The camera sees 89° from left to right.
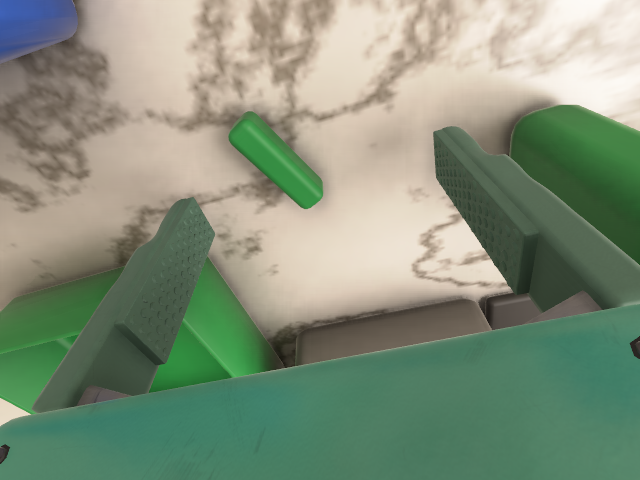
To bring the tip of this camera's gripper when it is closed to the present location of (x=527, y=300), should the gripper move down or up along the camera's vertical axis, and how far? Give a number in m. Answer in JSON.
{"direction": "down", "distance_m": 0.063}

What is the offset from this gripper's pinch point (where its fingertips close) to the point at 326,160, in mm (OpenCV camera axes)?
(6, -16, 16)

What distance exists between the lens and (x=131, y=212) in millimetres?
175

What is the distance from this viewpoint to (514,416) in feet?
0.122

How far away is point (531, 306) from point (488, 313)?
2.7 centimetres

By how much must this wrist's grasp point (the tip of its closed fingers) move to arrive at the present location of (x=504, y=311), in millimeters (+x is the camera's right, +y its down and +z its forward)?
(127, 71, 76)

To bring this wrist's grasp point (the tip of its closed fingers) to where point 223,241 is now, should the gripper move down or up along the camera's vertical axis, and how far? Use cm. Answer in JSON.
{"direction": "down", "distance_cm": 2.4}

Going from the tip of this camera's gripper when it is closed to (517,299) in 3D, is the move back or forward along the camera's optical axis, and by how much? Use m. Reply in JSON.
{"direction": "forward", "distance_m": 0.071}

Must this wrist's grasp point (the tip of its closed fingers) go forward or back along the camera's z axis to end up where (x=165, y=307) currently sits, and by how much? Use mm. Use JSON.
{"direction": "back", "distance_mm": 35}

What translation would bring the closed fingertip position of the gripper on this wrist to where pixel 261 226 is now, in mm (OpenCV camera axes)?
(-30, 16, 39)

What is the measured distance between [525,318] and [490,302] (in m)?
0.032

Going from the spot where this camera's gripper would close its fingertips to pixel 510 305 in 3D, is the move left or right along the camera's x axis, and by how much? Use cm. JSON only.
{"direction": "right", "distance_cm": 12.9}

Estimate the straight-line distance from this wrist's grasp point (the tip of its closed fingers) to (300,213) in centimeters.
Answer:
3.6

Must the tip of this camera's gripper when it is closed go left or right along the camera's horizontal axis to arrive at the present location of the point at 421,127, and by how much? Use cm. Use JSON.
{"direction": "right", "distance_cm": 5.0}

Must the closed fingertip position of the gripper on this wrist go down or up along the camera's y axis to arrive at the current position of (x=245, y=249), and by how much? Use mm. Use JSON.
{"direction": "down", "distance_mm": 29}

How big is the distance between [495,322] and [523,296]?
0.027 m

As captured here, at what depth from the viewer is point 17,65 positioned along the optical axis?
132mm

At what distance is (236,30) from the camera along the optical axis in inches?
4.99

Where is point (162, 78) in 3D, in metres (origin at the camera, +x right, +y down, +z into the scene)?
(-0.066, -0.067, 0.136)

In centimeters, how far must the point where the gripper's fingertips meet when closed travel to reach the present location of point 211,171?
5.5
